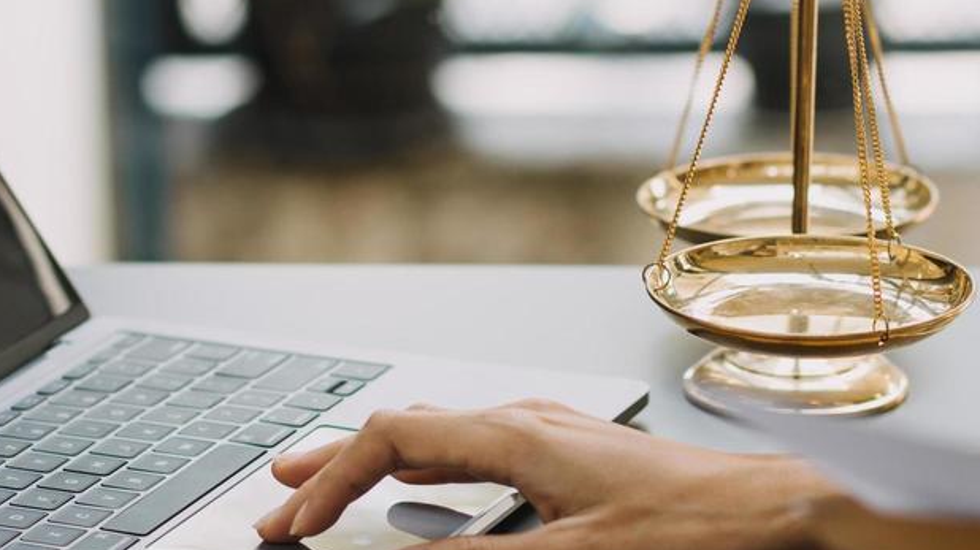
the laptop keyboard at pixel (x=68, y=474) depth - 114.0 centimetres.
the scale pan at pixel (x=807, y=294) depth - 128.9 centimetres.
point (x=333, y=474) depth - 108.0 centimetres.
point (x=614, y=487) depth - 110.0 centimetres.
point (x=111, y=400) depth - 120.6 centimetres.
